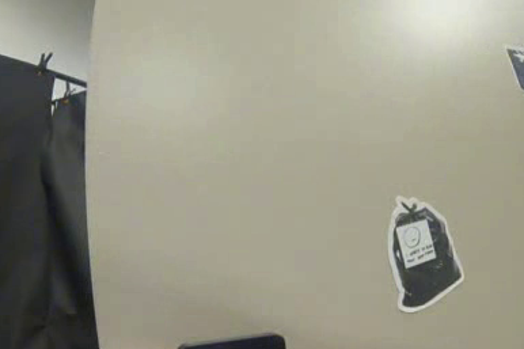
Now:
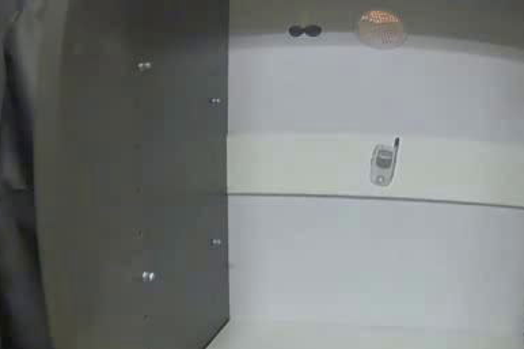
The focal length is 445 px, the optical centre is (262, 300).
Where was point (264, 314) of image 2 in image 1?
out of view
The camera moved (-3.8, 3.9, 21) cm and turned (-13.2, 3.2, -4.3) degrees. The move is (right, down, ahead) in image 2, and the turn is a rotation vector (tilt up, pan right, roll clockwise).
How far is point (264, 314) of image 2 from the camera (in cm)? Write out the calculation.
Same point in image 1: out of view, so can't triangulate
Depth by eye ~ 49.0 cm
